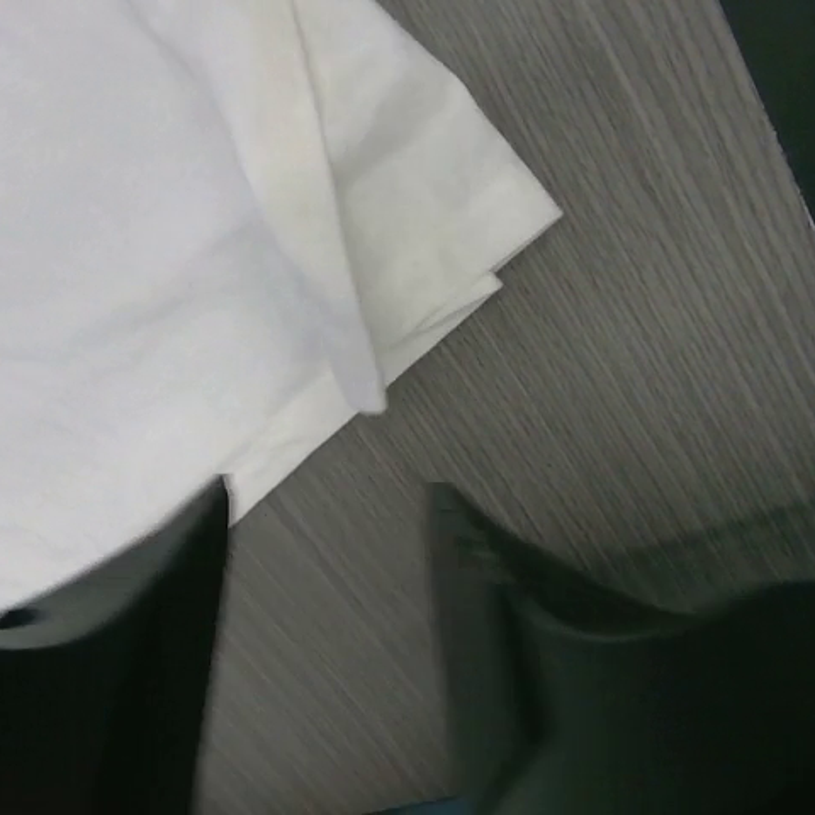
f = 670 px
Is the robot's tool lined up with the white fabric at (199,219), allowing 3 centimetres of error? Yes or no? -> no
How deep is the white fabric at (199,219) relative to the fingertips, in the gripper's pointing direction in cm? -> 13.4
